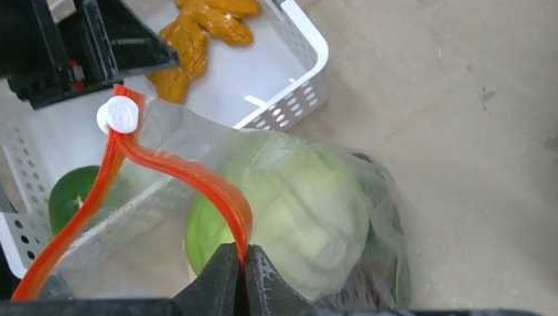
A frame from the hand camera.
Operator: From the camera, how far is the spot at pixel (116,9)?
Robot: About 32.8 centimeters from the camera.
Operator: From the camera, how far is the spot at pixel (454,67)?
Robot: About 40.8 centimeters from the camera.
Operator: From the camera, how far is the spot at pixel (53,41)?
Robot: About 29.7 centimeters from the camera.
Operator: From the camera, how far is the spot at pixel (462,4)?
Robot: About 41.9 centimeters from the camera.
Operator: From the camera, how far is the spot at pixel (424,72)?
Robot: About 41.3 centimeters from the camera.
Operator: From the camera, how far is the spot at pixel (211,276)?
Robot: About 10.8 centimeters from the camera.
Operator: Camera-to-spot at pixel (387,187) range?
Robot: I'd say 38.8 centimeters.
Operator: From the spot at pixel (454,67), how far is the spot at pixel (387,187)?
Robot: Around 11.8 centimeters, point to point.
